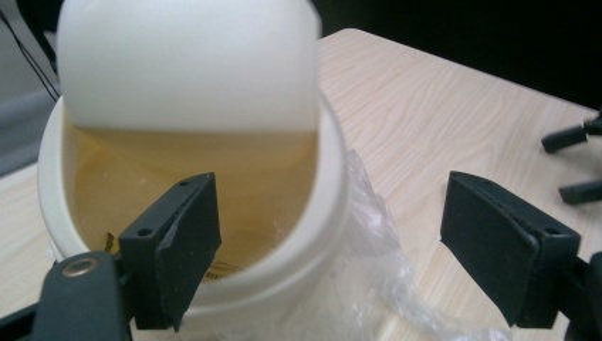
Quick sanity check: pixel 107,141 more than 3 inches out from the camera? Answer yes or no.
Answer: Yes.
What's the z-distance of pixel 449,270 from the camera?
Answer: It's about 10.4 inches away.
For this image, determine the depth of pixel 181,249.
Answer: Roughly 2.8 inches from the viewpoint.
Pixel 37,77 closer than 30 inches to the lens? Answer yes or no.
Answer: No.
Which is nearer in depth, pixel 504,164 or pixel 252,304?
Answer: Pixel 252,304 is closer to the camera.
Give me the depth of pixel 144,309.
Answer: Roughly 2.6 inches.
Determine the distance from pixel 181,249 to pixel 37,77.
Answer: I'd say 59.8 inches.
